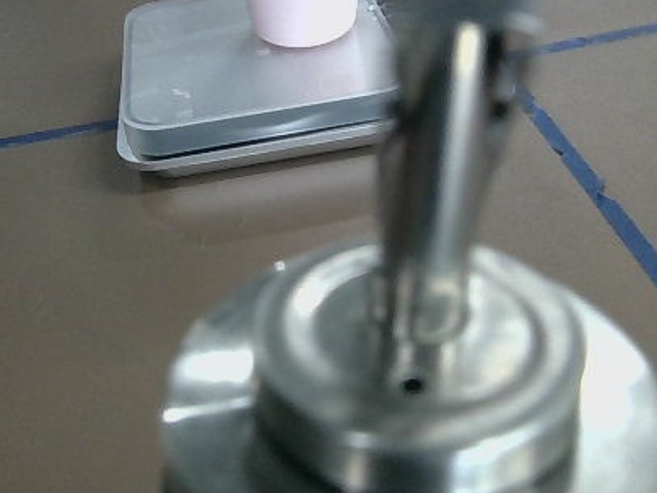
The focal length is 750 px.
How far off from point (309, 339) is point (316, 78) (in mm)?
245

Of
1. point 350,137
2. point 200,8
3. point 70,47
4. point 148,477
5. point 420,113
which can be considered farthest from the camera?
point 70,47

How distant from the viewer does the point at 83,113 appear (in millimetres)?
440

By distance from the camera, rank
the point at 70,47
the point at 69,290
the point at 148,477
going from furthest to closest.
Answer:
1. the point at 70,47
2. the point at 69,290
3. the point at 148,477

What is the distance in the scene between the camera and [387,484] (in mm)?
136

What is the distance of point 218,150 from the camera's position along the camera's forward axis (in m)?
0.36

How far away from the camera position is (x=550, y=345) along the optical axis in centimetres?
15.4

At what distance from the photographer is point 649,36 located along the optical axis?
453 millimetres

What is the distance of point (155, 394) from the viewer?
28.5 centimetres

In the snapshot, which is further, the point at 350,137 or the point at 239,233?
the point at 350,137

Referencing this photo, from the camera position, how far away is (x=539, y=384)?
14.5 centimetres

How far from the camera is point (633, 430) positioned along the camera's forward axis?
184 millimetres

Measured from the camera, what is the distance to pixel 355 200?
0.36 metres

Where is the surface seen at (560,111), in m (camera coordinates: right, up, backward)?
(0.123, 0.072, -0.403)

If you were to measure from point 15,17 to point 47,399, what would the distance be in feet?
1.21

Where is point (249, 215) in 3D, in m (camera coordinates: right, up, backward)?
(-0.038, 0.015, -0.358)

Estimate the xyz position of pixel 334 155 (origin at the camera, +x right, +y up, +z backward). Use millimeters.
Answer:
(3, 47, -388)

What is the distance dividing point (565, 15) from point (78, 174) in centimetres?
31.5

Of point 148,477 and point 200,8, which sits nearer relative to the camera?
point 148,477

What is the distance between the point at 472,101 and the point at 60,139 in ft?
1.15

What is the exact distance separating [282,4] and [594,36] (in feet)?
0.67

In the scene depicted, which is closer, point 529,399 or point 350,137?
point 529,399

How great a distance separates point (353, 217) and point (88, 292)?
0.12 metres
